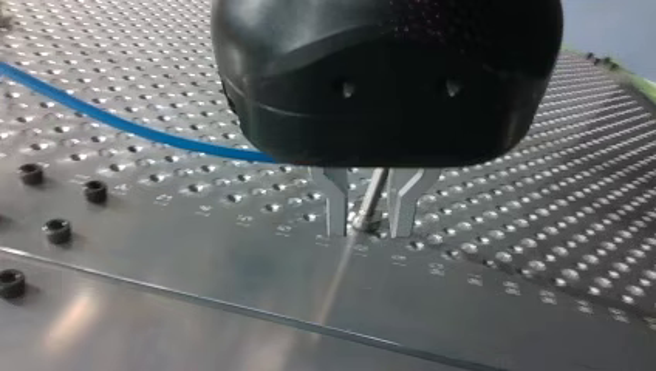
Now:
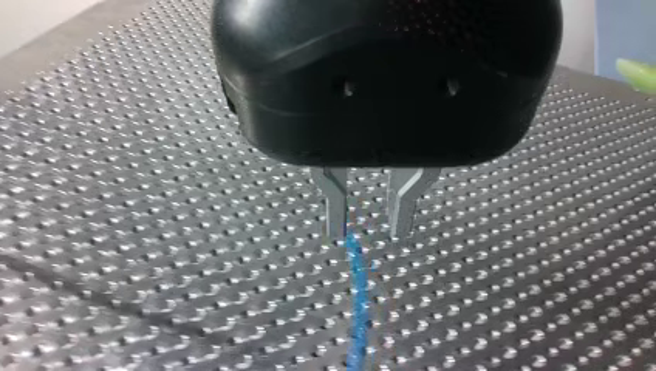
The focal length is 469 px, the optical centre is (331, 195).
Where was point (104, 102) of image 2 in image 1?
out of view
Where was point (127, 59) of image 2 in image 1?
out of view
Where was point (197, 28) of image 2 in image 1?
out of view
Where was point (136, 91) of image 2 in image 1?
out of view
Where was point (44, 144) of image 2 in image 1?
out of view
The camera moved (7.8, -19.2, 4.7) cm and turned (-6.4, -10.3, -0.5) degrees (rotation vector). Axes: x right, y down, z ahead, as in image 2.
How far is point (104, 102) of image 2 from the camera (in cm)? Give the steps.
In image 1: out of view, so can't triangulate
Depth by eye ~ 44.4 cm
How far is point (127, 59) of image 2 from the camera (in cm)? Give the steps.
In image 1: out of view, so can't triangulate
Depth by eye ~ 50.6 cm
